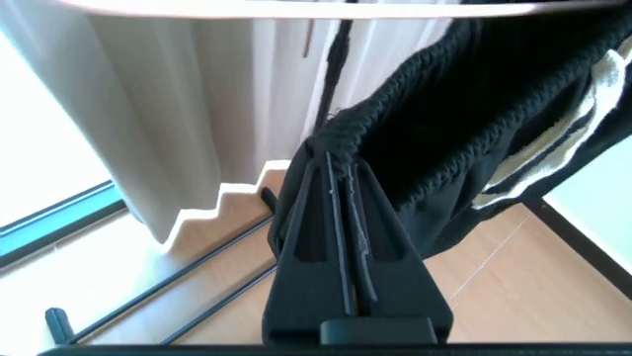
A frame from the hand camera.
Question: Could you figure out which of the surface at x=67, y=140 and the surface at x=547, y=332 is farther away?
A: the surface at x=547, y=332 B: the surface at x=67, y=140
Answer: A

Question: How far is the surface at x=560, y=200 to the surface at x=67, y=140?
A: 101.2 cm B: 177.7 cm
Answer: B

Question: Please report how much more distance separates the camera from the surface at x=534, y=244 than from the surface at x=223, y=79.
A: 10.5 cm B: 58.6 cm C: 18.6 cm D: 33.0 cm
Answer: B

Question: Judging from the image, how far is the surface at x=202, y=145 from the surface at x=223, y=79?
A: 42.4 cm B: 22.6 cm
Answer: B

Question: closer one? the surface at x=560, y=200 / the surface at x=202, y=145
A: the surface at x=202, y=145 B: the surface at x=560, y=200
Answer: A

Question: What is the distance between the camera and the surface at x=17, y=189?
A: 38.0 cm B: 151.9 cm C: 60.3 cm D: 95.7 cm
Answer: D

Question: Between the surface at x=534, y=244 and the surface at x=17, y=189, how far is it?
A: 29.1 cm B: 187.9 cm C: 100.9 cm D: 54.2 cm
Answer: B

